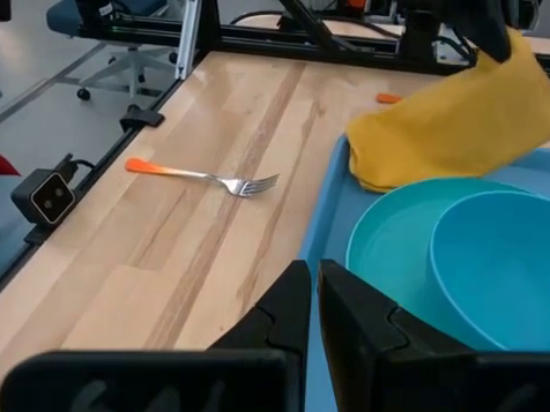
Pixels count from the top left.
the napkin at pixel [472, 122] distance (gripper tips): 0.33 metres
